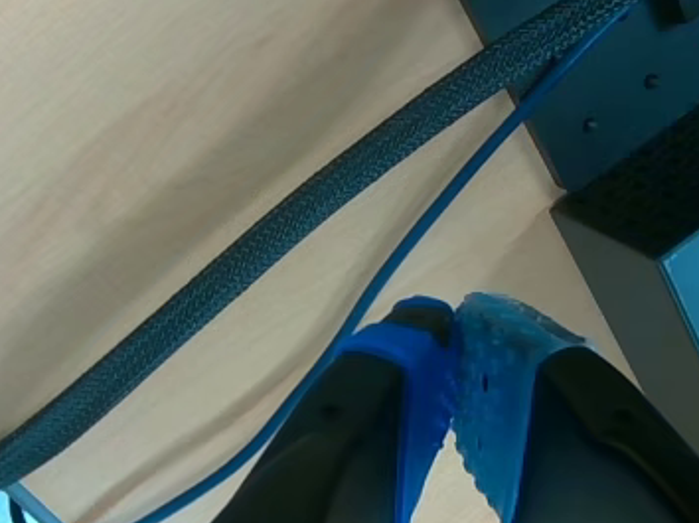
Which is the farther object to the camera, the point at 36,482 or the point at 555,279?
the point at 555,279

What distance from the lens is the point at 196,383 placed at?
29.9 centimetres

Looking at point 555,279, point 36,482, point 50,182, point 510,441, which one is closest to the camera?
point 510,441

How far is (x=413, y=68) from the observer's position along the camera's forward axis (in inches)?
11.32

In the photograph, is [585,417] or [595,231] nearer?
[585,417]

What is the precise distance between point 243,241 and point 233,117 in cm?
4.7

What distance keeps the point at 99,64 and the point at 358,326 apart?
0.134m

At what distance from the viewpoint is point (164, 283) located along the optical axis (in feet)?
0.941

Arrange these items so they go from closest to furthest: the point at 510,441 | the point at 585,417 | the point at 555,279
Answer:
the point at 585,417, the point at 510,441, the point at 555,279

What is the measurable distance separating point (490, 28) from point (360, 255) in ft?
0.317

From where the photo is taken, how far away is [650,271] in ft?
0.834

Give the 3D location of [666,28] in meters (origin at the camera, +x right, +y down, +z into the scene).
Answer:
(0.122, -0.090, 0.298)

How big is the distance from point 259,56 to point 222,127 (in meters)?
0.028

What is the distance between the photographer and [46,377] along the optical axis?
28.6cm

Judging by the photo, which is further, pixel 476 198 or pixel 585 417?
pixel 476 198

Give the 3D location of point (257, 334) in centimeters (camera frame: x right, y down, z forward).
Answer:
(-3.5, 2.8, 30.0)

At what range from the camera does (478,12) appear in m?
0.283

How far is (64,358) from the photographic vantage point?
0.936 feet

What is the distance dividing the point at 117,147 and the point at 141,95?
0.019 meters

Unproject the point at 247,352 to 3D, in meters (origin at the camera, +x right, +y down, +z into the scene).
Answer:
(-0.039, 0.035, 0.301)

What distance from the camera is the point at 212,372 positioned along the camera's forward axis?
29.9cm

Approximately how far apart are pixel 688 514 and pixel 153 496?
0.271m

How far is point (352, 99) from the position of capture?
28.5 cm
